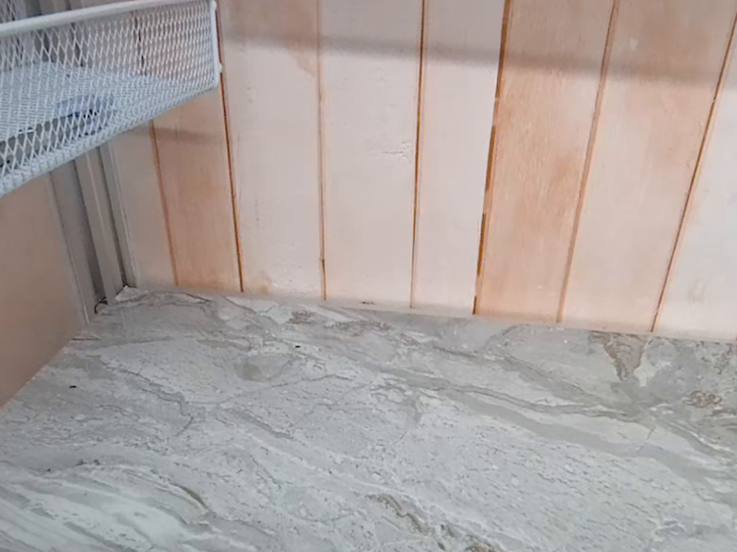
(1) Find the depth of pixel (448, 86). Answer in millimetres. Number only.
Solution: 424
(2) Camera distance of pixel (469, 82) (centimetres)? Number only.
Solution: 42.1
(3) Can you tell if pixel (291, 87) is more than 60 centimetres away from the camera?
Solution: No.
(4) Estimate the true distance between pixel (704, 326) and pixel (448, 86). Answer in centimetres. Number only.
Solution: 24.3
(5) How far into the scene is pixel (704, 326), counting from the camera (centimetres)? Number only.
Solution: 44.8
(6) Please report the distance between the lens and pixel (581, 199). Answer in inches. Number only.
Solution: 17.0
